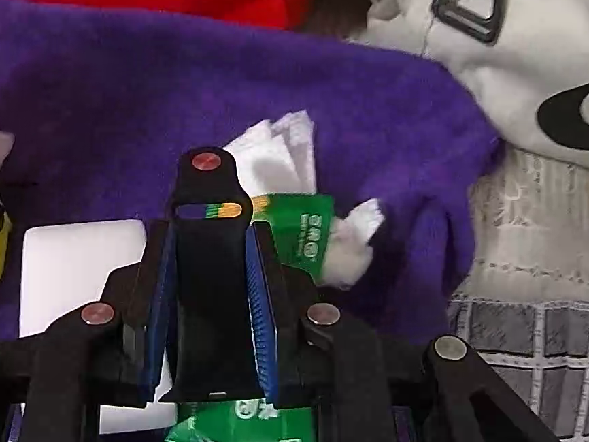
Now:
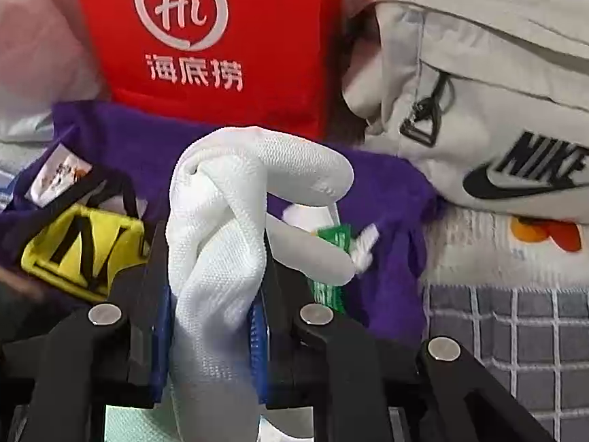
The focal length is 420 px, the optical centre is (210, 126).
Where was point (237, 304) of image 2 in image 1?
moved
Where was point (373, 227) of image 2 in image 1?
[372, 206]
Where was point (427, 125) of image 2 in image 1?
[482, 3]
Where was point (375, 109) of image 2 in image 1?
out of view
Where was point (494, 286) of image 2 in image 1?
[571, 302]
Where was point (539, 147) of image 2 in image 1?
out of view
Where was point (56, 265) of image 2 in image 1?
out of view
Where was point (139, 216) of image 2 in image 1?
out of view
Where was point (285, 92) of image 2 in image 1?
out of view
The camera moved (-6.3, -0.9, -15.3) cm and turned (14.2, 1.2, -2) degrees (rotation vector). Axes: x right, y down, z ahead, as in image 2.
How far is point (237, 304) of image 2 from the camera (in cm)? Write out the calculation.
Match in image 1: it moved, so can't triangulate
Depth by eye ≈ 8.5 cm
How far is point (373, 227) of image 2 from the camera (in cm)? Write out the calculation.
Match in image 1: (372, 206)
Lens distortion: too large to triangulate
Depth by eye ≈ 28.7 cm
